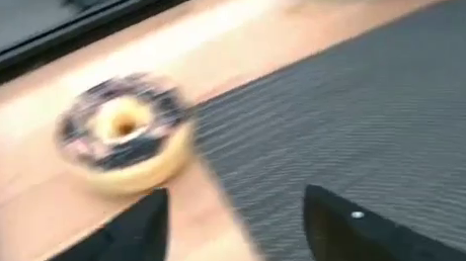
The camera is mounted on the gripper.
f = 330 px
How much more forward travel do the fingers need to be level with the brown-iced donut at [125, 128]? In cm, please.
Still 8.8 centimetres.

